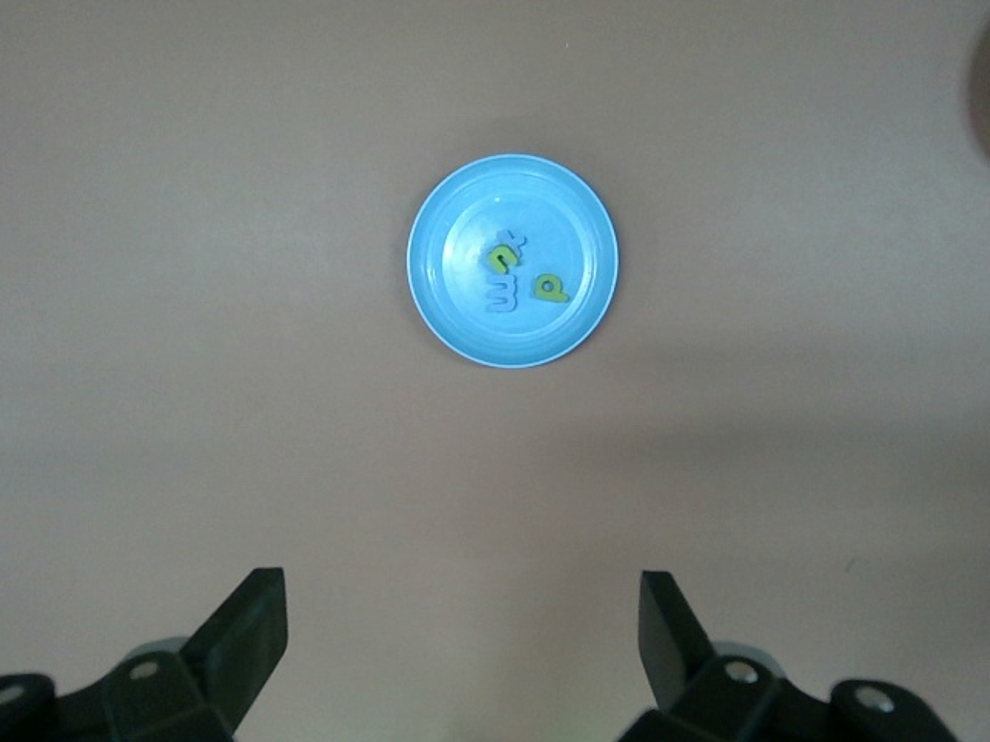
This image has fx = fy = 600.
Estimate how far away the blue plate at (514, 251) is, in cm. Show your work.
Physical size ≈ 19.8 cm
Opposite edges: (512, 155), (512, 367)
Apparent size = 367 − 155 = 212 px
Distance from the camera = focal length × physical size / apparent size = 600 × 19.8 / 212 = 56.0 cm
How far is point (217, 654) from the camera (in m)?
0.115
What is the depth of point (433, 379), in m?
0.608
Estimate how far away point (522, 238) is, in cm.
57.8
